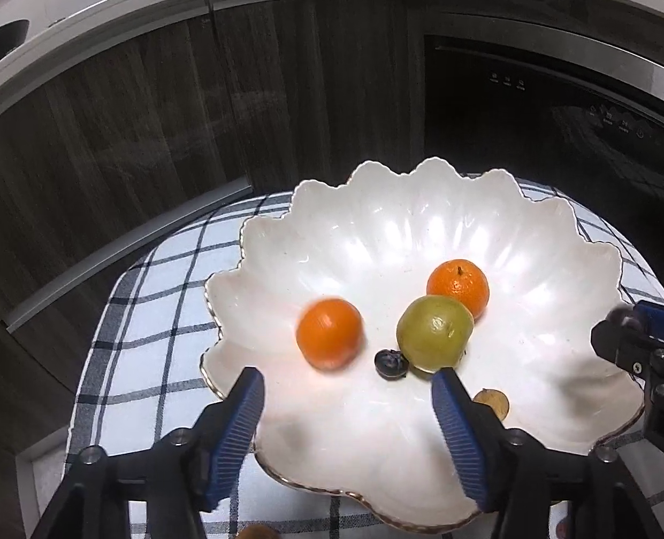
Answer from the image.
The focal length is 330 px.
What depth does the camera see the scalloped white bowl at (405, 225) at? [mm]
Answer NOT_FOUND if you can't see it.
Around 290 mm

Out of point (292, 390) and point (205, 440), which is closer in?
Point (205, 440)

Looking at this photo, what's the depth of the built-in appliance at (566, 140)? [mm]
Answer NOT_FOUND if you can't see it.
Around 400 mm

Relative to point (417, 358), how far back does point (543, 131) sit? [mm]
Around 250 mm

